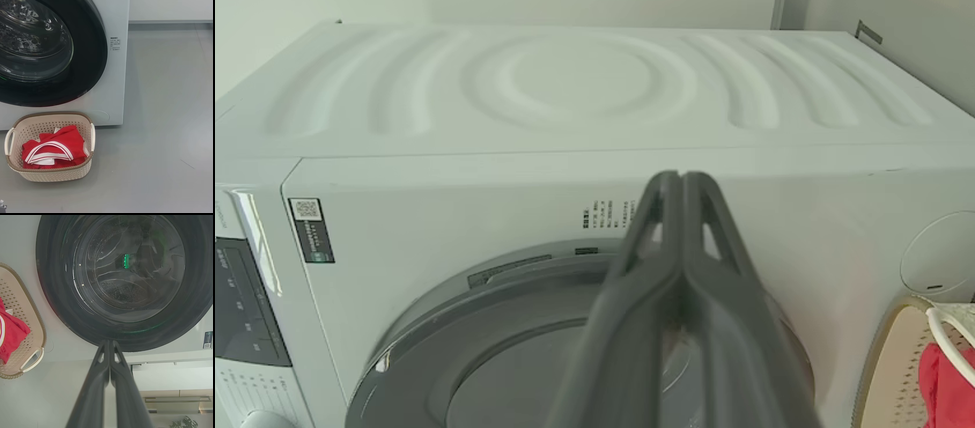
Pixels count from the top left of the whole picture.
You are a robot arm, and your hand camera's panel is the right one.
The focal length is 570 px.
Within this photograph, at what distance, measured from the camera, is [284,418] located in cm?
64.9

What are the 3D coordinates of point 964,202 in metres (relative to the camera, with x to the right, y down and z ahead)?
(0.348, -0.011, 0.498)

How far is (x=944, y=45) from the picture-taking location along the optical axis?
64.3 centimetres

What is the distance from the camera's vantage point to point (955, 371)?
1.543 feet

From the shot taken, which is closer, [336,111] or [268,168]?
[268,168]

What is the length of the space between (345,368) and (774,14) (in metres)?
0.862

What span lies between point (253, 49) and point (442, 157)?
65.4 centimetres

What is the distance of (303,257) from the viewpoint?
52.0cm

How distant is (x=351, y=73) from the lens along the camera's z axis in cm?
66.7

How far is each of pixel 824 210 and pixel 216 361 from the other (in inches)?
23.90

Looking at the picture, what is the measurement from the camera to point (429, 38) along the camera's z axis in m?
0.755

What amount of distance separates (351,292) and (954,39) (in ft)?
2.317

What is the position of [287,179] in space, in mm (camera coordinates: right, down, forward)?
(-252, -29, 496)

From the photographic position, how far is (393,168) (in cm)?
50.8

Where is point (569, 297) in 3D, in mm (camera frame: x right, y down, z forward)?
(-22, 73, 511)

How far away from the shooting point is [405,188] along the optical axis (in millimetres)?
486

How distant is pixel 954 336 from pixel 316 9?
1008 millimetres

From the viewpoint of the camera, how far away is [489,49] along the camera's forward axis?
70.7cm

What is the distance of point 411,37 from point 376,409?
0.462 m
